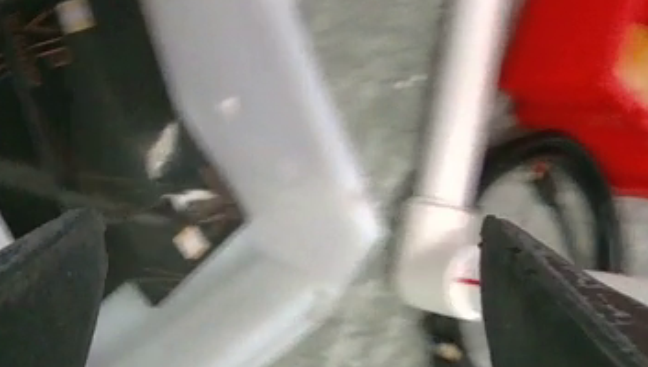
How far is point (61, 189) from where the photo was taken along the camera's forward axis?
0.906ft

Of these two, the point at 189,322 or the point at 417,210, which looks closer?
the point at 189,322

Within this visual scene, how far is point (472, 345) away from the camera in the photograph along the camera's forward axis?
16.54 inches

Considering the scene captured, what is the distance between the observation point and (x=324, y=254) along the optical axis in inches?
11.69

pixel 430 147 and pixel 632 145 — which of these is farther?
pixel 632 145

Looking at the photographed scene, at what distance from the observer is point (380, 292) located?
0.386m

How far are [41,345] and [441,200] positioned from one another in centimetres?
27.2

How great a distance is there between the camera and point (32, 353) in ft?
0.376

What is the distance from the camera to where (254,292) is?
0.310m

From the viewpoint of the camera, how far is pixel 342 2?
364 millimetres

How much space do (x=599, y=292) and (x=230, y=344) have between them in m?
0.201

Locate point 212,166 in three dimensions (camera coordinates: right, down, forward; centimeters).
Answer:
(-4.4, -0.7, 31.4)

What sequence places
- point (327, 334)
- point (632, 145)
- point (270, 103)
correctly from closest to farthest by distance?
point (270, 103) < point (327, 334) < point (632, 145)

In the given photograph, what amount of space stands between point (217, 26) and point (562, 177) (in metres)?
0.268

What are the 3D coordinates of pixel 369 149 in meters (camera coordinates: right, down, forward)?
(0.022, -0.017, 0.378)

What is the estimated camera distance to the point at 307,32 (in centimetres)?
35.3

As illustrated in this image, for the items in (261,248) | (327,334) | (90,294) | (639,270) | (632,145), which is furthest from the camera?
(639,270)

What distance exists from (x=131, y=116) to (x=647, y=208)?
0.373 meters

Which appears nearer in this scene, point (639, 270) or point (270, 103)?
point (270, 103)

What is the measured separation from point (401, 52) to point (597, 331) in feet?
1.009

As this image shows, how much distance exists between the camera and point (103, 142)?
0.284 metres

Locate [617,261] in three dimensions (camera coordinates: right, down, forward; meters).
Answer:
(0.179, 0.047, 0.486)

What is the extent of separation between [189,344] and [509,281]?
189 mm
